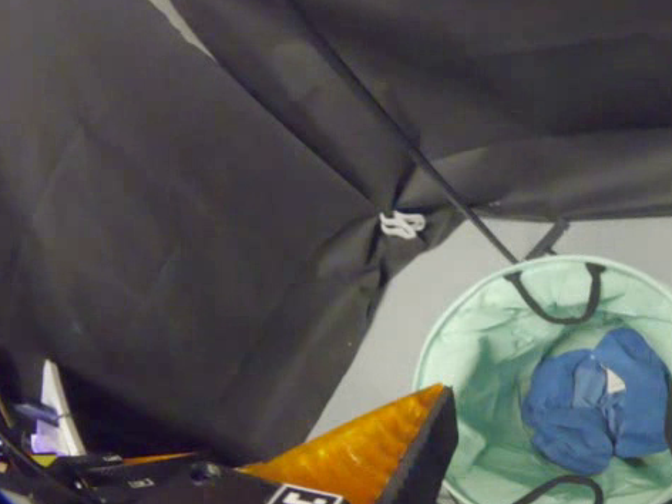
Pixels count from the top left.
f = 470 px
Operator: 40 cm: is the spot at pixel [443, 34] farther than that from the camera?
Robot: yes
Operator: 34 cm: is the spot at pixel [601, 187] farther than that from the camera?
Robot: yes
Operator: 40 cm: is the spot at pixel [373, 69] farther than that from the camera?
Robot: yes
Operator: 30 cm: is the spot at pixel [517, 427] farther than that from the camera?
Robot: yes
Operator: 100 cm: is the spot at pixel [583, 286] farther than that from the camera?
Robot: no
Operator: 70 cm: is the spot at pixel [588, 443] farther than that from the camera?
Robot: no
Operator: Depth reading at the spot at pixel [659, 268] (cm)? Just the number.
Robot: 71.7
